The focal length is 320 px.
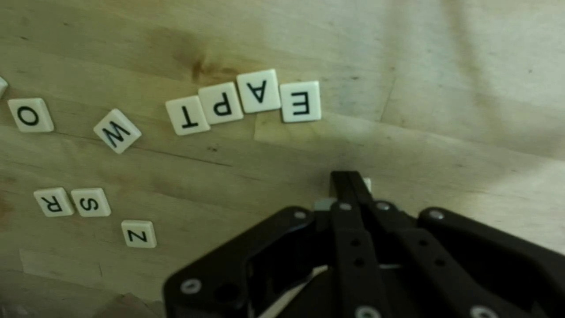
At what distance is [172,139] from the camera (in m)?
0.175

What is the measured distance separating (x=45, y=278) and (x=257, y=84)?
218 mm

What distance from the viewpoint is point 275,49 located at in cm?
15.0

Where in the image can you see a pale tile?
(368, 183)

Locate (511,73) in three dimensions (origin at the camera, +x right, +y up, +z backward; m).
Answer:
(0.100, 0.038, -0.143)

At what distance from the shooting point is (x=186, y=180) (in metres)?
0.186

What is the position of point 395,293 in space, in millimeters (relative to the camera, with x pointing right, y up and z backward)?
(29, -35, -85)

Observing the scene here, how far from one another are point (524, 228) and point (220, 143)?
0.562 feet

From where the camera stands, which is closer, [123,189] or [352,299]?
[352,299]

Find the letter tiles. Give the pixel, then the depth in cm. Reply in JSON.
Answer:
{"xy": [258, 91], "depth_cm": 15.5}

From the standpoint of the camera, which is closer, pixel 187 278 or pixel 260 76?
pixel 187 278

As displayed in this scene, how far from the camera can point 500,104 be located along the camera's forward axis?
0.491 feet

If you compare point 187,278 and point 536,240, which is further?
point 536,240

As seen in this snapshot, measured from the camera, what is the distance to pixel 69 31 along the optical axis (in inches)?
6.14

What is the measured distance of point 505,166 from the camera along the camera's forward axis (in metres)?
0.162

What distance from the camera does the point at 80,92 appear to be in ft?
0.555

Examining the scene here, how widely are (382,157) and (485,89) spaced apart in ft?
0.180

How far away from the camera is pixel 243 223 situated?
19.5 cm

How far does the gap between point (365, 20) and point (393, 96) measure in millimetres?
37
